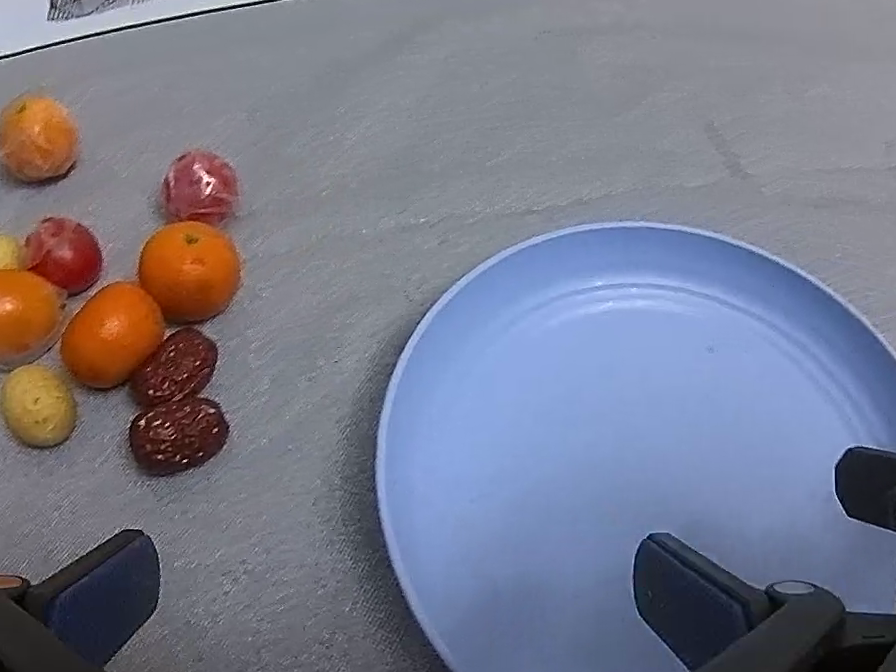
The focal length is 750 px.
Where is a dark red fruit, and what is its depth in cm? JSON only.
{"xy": [180, 370], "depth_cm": 23.8}
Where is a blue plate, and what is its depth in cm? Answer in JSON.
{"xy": [613, 383], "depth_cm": 25.0}
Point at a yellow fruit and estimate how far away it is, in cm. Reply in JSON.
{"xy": [35, 397], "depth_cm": 22.5}
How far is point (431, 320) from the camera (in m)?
0.234
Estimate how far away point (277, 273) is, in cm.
28.3
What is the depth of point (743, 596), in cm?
9.6
